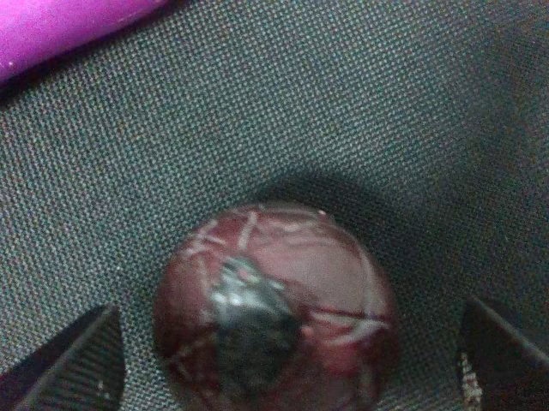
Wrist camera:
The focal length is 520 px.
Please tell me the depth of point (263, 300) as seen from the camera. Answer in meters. 0.102 m
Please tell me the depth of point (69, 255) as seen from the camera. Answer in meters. 0.155 m
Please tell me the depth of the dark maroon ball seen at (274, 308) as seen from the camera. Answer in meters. 0.102 m
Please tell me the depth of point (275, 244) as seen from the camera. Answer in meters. 0.106 m
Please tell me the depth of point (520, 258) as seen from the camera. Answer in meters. 0.157 m
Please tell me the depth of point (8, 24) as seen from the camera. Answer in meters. 0.133 m
